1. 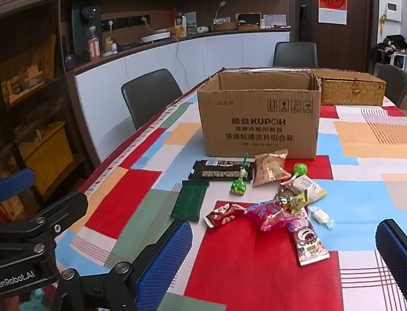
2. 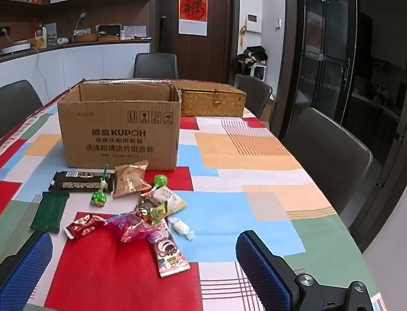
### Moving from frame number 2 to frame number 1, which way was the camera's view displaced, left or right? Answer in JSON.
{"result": "left"}

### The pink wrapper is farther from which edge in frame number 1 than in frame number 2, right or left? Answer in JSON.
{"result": "left"}

